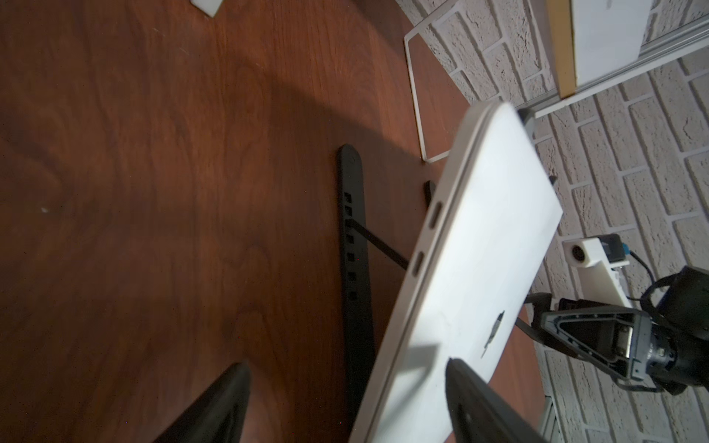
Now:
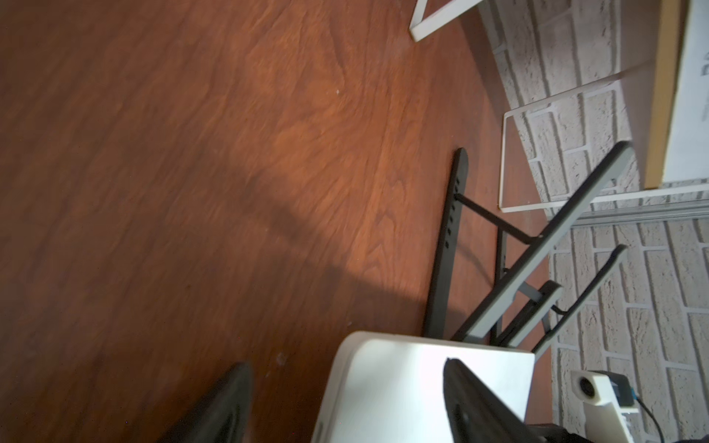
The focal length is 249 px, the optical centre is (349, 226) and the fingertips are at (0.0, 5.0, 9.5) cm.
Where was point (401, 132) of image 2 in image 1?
[232, 176]
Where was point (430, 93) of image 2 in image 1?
[271, 82]
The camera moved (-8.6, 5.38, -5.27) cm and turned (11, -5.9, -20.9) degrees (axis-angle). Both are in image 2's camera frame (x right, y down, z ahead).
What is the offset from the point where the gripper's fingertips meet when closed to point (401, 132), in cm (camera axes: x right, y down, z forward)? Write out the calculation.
In image 1: (232, 176)
Lens distortion: small
With the camera's turn undone = (232, 176) rotated by (-11, 5.9, 20.9) degrees = (280, 193)
Shift in x = 280 − 401 = -121 px
Pixels from centre = 280 − 349 = -69 px
Depth = (focal length × move right − pixels from centre × move ahead) / shift = (249 × (-8.6) − (-69) × (-5.27)) / (-121) = (-2141.4 − 363.63) / (-121) = -2505.03 / (-121) = 20.7 cm
Right of the camera ≈ 4.3 cm
Down from the camera ≈ -7.3 cm
Offset = (right, down, depth) − fingertips = (4.3, -7.3, 20.7) − (0.0, 5.0, 9.5) = (4.3, -12.3, 11.2) cm
Is that point where the fingertips would close? no
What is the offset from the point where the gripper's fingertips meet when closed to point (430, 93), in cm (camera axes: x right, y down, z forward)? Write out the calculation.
In image 1: (271, 82)
Lens distortion: small
With the camera's turn undone = (271, 82) rotated by (-11, 5.9, 20.9) degrees = (346, 129)
Shift in x = 346 − 430 = -84 px
Pixels from centre = 346 − 349 = -3 px
Depth = (focal length × move right − pixels from centre × move ahead) / shift = (249 × (-8.6) − (-3) × (-5.27)) / (-84) = (-2141.4 − 15.81) / (-84) = -2157.21 / (-84) = 25.7 cm
Right of the camera ≈ 8.4 cm
Down from the camera ≈ -12.9 cm
Offset = (right, down, depth) − fingertips = (8.4, -12.9, 25.7) − (0.0, 5.0, 9.5) = (8.4, -17.9, 16.2) cm
Is that point where the fingertips would close? no
